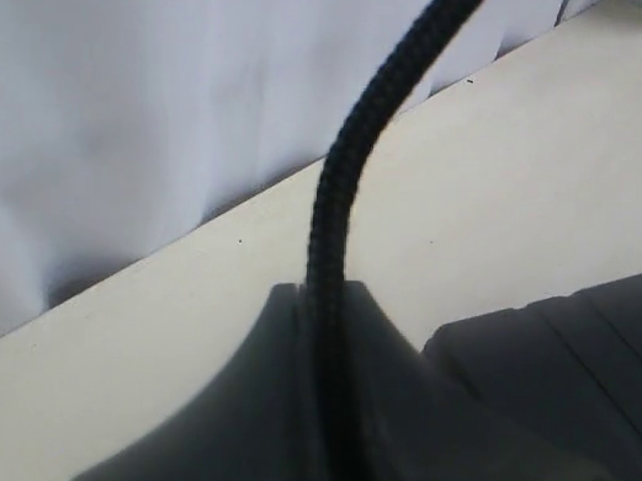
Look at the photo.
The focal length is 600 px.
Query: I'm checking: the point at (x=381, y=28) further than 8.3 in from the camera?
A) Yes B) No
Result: A) Yes
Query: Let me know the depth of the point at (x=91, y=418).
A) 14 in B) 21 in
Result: A) 14 in
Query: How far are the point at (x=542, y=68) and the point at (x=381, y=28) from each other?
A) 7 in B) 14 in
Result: B) 14 in
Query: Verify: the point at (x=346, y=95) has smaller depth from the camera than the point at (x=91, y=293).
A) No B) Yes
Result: A) No
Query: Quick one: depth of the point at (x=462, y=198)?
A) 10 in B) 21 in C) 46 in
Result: B) 21 in
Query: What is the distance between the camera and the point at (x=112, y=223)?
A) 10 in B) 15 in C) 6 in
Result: B) 15 in
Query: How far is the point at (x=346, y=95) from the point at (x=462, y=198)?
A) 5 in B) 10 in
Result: A) 5 in
